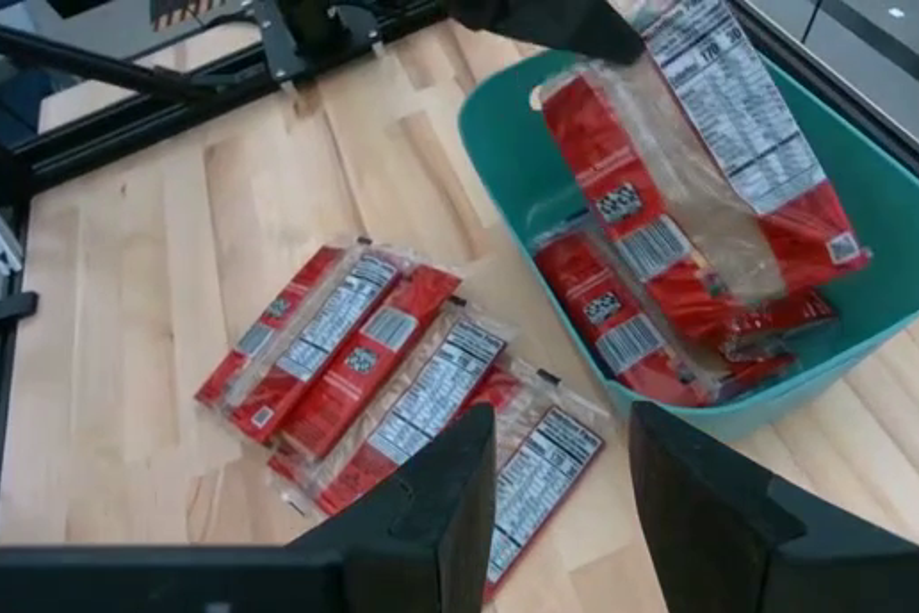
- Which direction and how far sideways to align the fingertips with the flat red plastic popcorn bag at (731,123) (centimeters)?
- 9.6 cm right
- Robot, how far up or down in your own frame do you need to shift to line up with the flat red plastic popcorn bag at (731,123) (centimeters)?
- 4.9 cm up
